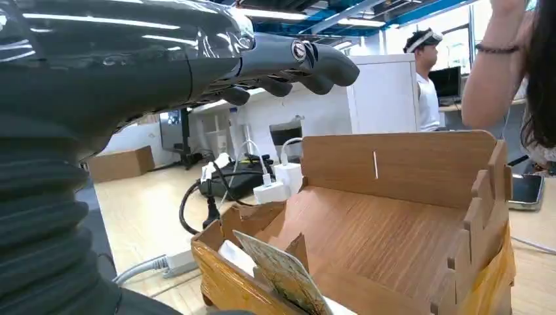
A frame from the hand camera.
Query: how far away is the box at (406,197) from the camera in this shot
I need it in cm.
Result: 23.9
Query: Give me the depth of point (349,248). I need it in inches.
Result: 8.8
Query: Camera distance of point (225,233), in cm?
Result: 26.5
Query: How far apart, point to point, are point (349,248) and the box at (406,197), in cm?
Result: 6.6
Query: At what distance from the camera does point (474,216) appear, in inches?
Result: 5.8
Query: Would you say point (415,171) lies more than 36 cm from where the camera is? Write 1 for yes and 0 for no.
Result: 0
